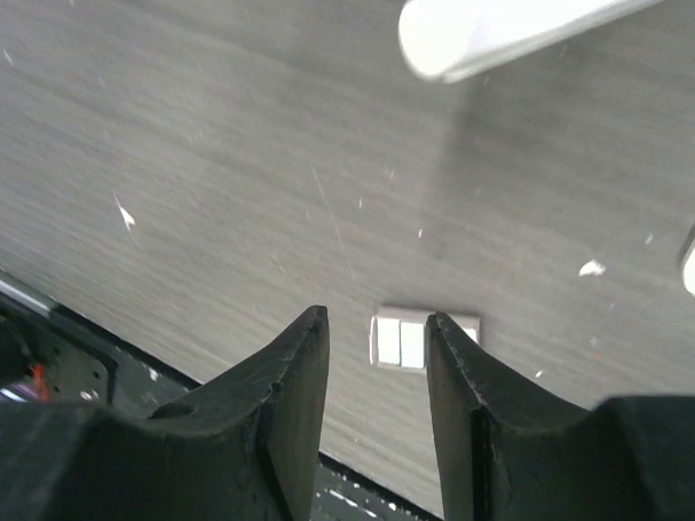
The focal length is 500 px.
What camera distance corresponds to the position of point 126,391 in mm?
397

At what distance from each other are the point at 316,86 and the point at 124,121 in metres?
0.132

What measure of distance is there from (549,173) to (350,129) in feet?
0.319

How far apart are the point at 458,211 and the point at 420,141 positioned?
38 millimetres

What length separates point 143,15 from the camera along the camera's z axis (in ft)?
0.900

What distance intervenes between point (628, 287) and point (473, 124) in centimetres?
10.3

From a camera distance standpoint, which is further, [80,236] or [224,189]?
[80,236]

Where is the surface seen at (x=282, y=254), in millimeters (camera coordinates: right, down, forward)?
(-37, -3, 291)

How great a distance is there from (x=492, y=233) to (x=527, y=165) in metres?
0.036

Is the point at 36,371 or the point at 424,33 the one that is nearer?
the point at 424,33

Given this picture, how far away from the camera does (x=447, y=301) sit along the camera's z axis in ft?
0.841

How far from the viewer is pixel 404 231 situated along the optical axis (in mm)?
253

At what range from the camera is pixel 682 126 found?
7.34 inches

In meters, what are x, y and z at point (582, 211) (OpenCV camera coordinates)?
(0.105, -0.022, 0.213)

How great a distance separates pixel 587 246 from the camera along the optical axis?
0.217 m

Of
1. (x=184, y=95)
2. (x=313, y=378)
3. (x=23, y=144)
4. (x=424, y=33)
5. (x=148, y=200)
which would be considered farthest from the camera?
(x=23, y=144)

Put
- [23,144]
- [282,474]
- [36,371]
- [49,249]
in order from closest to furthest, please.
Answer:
1. [282,474]
2. [23,144]
3. [49,249]
4. [36,371]

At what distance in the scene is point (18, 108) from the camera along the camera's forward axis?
33.9cm

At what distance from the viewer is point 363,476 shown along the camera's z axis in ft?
1.075

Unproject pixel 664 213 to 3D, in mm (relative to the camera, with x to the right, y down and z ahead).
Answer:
(135, -20, 199)

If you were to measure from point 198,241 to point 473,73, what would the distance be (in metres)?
0.191

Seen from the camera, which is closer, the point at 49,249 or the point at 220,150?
the point at 220,150

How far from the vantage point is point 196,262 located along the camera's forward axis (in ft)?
1.055
